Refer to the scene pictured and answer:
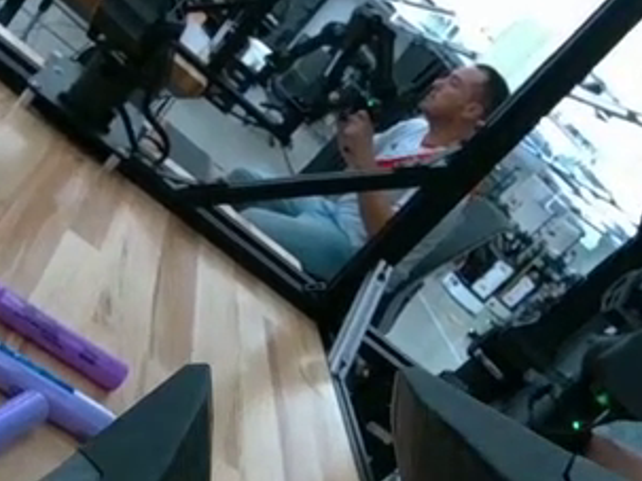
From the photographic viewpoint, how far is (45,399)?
34.1cm

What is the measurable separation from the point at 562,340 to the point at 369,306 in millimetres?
231

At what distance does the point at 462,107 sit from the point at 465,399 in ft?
6.920

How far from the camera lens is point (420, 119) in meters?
2.210

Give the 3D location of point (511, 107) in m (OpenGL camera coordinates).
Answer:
(0.198, 0.140, -0.756)

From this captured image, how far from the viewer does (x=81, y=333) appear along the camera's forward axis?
0.442 m

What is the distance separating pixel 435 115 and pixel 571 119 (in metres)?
2.820

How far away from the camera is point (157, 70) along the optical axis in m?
0.717

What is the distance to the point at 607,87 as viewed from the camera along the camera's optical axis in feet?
14.858

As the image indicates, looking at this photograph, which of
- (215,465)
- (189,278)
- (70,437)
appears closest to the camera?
(70,437)

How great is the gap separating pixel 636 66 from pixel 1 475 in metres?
4.964

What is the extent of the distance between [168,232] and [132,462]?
0.665 m

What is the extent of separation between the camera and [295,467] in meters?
0.522

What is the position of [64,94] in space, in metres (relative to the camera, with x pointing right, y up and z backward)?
(-0.272, 0.155, -0.712)

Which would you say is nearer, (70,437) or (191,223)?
(70,437)

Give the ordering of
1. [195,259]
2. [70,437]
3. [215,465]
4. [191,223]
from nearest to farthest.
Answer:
1. [70,437]
2. [215,465]
3. [195,259]
4. [191,223]

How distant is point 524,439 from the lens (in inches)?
3.19

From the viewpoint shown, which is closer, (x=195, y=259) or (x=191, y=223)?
(x=195, y=259)

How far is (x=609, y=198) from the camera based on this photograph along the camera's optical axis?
14.706 ft

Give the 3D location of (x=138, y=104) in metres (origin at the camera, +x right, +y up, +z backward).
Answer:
(-0.204, 0.150, -0.756)

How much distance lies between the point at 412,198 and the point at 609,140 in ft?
13.545

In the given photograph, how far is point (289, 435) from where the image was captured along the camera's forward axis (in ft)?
1.822

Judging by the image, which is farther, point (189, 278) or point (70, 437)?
point (189, 278)
